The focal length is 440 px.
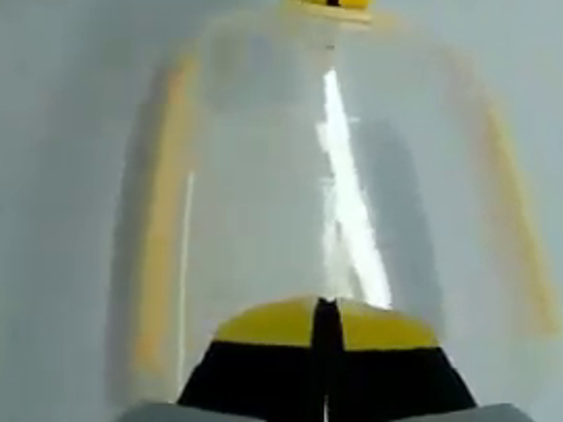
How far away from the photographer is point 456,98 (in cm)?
29.1

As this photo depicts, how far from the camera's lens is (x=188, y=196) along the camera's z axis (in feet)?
0.75

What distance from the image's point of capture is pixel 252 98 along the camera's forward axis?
0.26m

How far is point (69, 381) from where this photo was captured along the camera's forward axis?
17.9cm

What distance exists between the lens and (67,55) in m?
0.25

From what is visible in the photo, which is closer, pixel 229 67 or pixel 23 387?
pixel 23 387

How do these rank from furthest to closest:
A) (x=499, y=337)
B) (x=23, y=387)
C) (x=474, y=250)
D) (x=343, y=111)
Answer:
(x=343, y=111), (x=474, y=250), (x=499, y=337), (x=23, y=387)

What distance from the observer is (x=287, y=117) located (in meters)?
0.26

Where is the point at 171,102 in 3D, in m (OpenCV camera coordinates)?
(-0.067, -0.062, 0.251)

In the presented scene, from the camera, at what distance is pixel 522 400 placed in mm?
204

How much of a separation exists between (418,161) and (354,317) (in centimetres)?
17.6

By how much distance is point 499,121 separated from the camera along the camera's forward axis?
0.945 ft

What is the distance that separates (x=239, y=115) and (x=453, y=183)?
0.454 feet

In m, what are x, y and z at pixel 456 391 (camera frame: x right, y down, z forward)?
(0.030, 0.034, 0.070)

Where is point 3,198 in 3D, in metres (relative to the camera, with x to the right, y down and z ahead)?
(-0.153, 0.002, 0.207)

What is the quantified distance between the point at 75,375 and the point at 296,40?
0.820ft

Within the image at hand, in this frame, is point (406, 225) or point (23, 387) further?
point (406, 225)

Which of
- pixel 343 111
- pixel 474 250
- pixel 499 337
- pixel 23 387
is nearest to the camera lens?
pixel 23 387

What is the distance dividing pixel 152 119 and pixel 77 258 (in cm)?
9.2

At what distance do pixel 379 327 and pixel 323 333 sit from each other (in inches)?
0.52

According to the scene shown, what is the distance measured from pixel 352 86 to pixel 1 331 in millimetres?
257

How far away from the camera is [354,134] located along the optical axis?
10.34 inches

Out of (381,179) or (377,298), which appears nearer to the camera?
(377,298)
